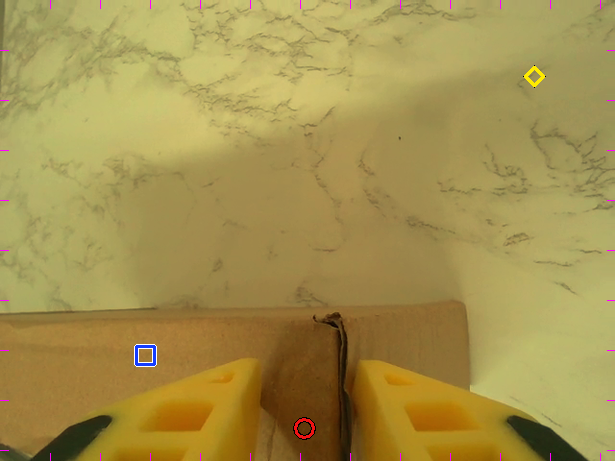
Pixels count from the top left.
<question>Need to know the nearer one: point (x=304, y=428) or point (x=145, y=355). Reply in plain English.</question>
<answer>Weighing point (x=304, y=428) against point (x=145, y=355) for camera distance, the nearer is point (x=304, y=428).</answer>
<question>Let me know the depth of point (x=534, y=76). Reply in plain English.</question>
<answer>In this image, the depth of point (x=534, y=76) is roughly 20.5 centimetres.</answer>
